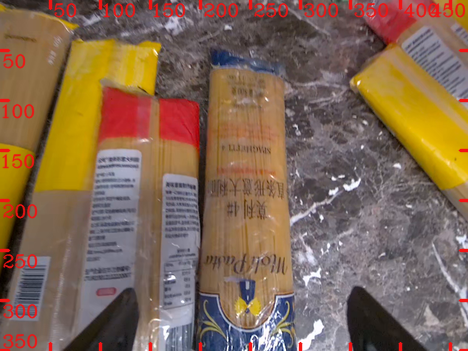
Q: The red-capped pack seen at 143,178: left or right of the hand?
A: Left
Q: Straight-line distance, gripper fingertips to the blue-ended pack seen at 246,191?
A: 12.6 cm
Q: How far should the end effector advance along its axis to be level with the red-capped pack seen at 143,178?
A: 11.5 cm
